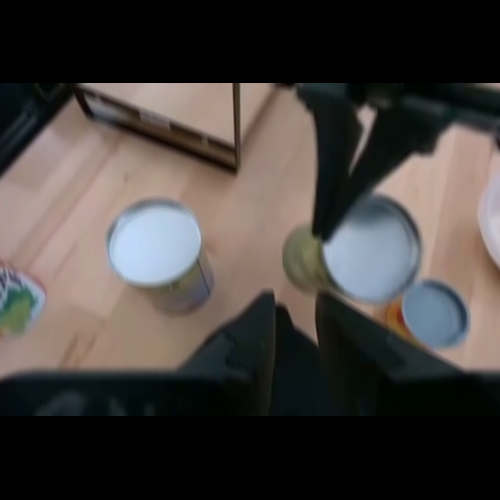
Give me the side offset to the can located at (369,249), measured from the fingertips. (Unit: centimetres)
Right: 5.4 cm.
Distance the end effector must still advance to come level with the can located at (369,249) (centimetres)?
Approximately 9.3 cm.
